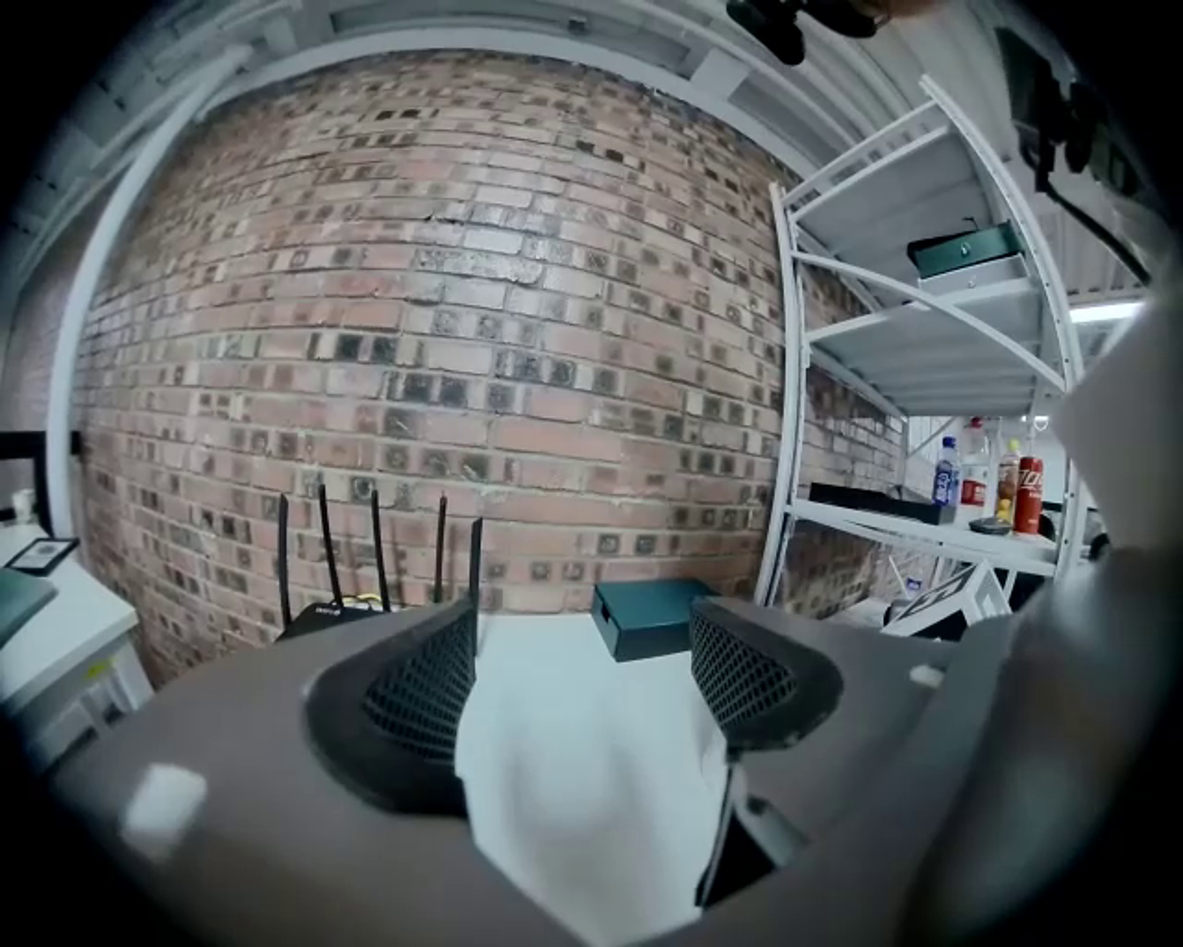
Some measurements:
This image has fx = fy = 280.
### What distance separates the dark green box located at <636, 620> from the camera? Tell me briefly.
Looking through the camera, the dark green box located at <636, 620> is about 15.5 inches away.

